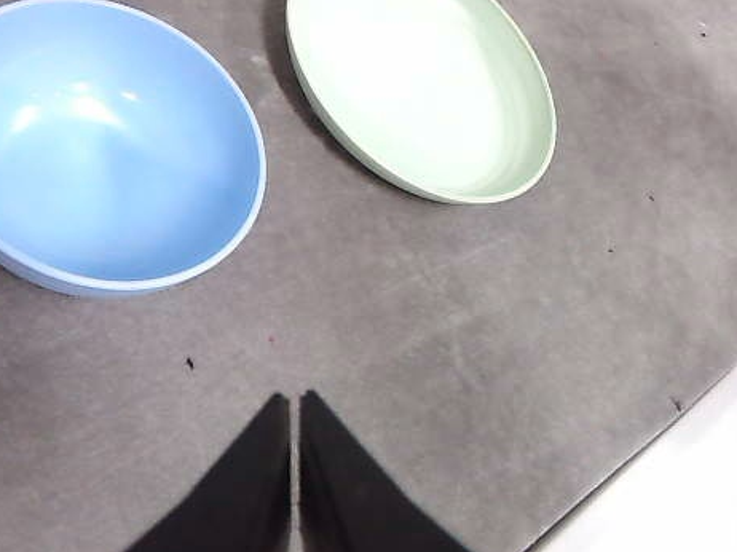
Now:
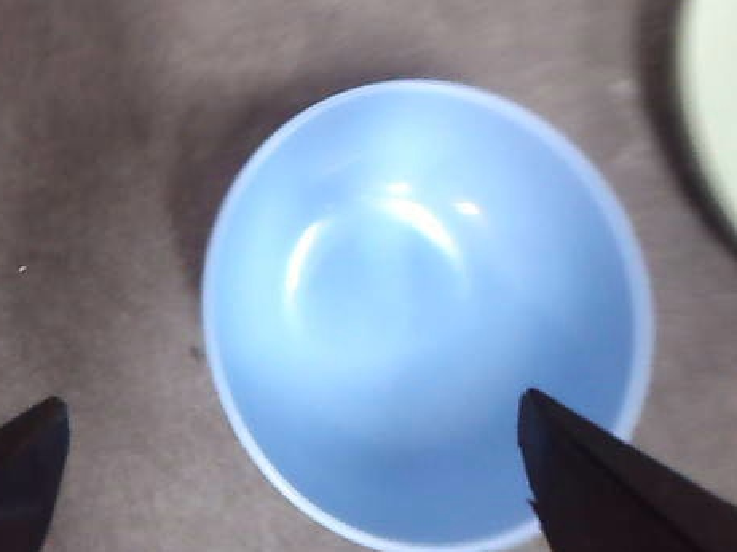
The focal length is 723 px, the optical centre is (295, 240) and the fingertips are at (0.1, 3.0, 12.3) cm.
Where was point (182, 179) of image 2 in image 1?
out of view
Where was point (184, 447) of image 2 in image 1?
out of view
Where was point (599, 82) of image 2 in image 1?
[240, 56]
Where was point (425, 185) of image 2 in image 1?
[103, 82]
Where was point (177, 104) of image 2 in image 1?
out of view
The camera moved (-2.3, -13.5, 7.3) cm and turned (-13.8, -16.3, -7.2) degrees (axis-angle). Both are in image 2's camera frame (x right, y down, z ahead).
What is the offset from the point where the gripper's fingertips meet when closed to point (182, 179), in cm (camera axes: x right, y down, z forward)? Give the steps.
Same point in image 1: out of view, so can't triangulate
Depth by eye: about 25.7 cm
Right of the camera = (x - centre x) * depth / focal length = (182 - 295) * 25.7 / 723 = -4.0 cm
Down from the camera = (y - centre y) * depth / focal length = (179 - 240) * 25.7 / 723 = -2.2 cm
Offset = (right, down, depth) - fingertips = (-4.0, -2.2, 25.7) - (0.1, 3.0, 12.3) = (-4.1, -5.2, 13.4) cm
If I closed now, would that point be between the fingertips? no
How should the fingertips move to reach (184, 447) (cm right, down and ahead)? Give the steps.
Same point in image 1: out of view, so can't triangulate
Depth by eye: about 24.4 cm
Right of the camera = (x - centre x) * depth / focal length = (184 - 295) * 24.4 / 723 = -3.7 cm
Down from the camera = (y - centre y) * depth / focal length = (447 - 240) * 24.4 / 723 = 7.0 cm
Offset = (right, down, depth) - fingertips = (-3.7, 7.0, 24.4) - (0.1, 3.0, 12.3) = (-3.8, 4.0, 12.1) cm
If I closed now, would that point be between the fingertips? no
